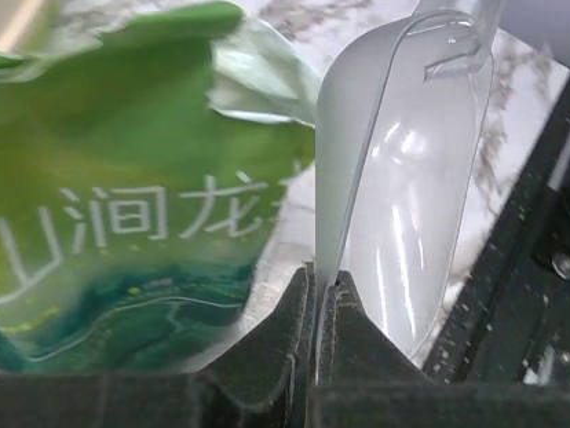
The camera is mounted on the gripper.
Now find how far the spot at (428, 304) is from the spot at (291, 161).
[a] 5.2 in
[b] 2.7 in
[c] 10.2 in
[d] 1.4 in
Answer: a
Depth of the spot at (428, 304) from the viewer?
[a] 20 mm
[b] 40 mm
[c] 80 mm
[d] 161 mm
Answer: d
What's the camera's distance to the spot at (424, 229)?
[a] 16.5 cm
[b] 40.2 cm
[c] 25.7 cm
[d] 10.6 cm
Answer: a
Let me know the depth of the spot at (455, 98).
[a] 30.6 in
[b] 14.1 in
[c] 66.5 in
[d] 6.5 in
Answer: d
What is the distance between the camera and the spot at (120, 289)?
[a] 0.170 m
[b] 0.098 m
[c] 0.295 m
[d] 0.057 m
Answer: c
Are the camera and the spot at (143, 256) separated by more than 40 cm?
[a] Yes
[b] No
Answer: b
